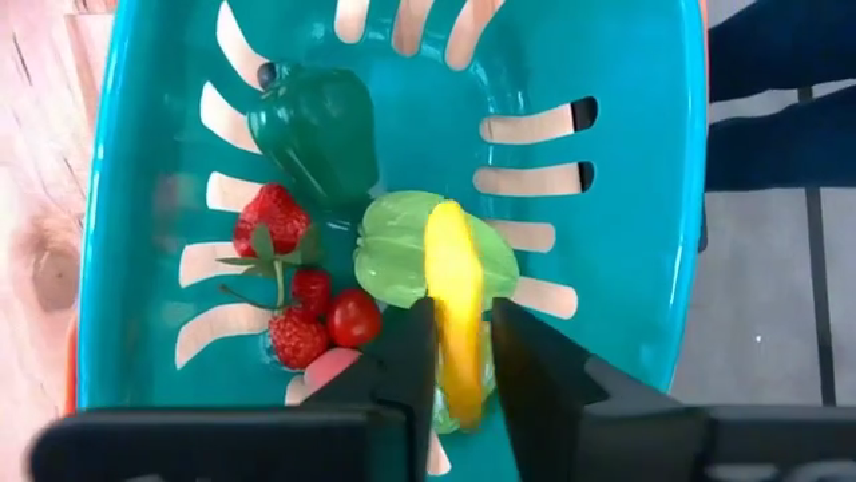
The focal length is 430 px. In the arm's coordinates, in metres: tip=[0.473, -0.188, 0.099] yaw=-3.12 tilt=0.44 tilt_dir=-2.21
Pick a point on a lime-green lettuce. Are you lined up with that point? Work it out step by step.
Lime-green lettuce: pixel (395, 253)
Spot straight below the gripper: (407, 290)
Error right in the image ≈ -0.005 m
Error up in the image ≈ 0.015 m
Image right, in the arm's axes = (cos(yaw), sin(yaw)) = (cos(-3.12), sin(-3.12)) = (-1.000, -0.022)
Image up, in the arm's axes = (-sin(yaw), cos(yaw)) = (0.022, -1.000)
Move = error right * image right + error up * image up = -0.005 * (-1.000, -0.022) + 0.015 * (0.022, -1.000) = (0.005, -0.015) m
Goal = tip + move = (0.473, -0.188) + (0.005, -0.015) = (0.478, -0.203) m
Distance to move = sqrt(0.005^2 + (-0.015)^2) = 0.016 m
Lined up (within 0.02 m)? 0.016 < 0.02, so yes
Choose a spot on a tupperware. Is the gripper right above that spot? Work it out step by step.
Tupperware: pixel (642, 201)
Spot straight below the gripper: (407, 290)
Error right in the image ≈ 0.073 m
Error up in the image ≈ 0.033 m
Image right, in the arm's axes = (cos(yaw), sin(yaw)) = (cos(-3.12), sin(-3.12)) = (-1.000, -0.022)
Image up, in the arm's axes = (-sin(yaw), cos(yaw)) = (0.022, -1.000)
Move = error right * image right + error up * image up = 0.073 * (-1.000, -0.022) + 0.033 * (0.022, -1.000) = (-0.072, -0.035) m
Goal = tip + move = (0.473, -0.188) + (-0.072, -0.035) = (0.401, -0.223) m
Distance to move = sqrt((-0.072)^2 + (-0.035)^2) = 0.080 m
Lined up (within 0.02 m)? 0.080 >= 0.02, so no
